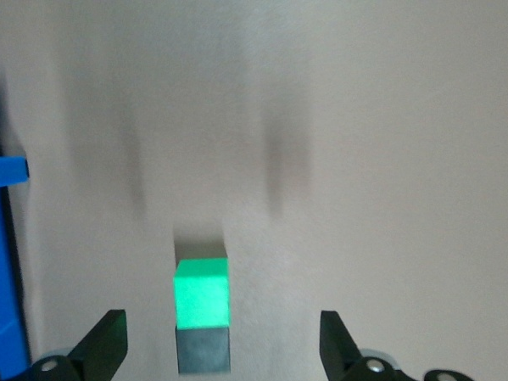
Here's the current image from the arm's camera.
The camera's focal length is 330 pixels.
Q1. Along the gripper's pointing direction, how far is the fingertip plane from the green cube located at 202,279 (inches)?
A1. About 1 inch, forward only.

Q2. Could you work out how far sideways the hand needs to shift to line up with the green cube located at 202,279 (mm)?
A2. 15 millimetres to the left to line up with the green cube located at 202,279.

